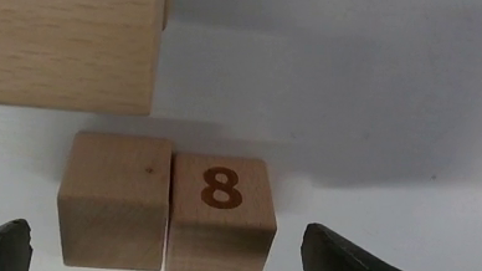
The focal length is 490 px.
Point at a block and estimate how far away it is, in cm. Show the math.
Pixel: (224, 225)
Edges: (170, 217), (275, 225)
Apparent span = √((275 − 170)² + (225 − 217)²) = 105 px
True span ≈ 3.0 cm
Depth = focal length × true span ÷ apparent span = 490 × 3.0 ÷ 105 = 14.0 cm
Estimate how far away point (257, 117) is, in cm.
14.8
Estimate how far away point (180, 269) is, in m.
0.150
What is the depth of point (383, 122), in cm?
14.8
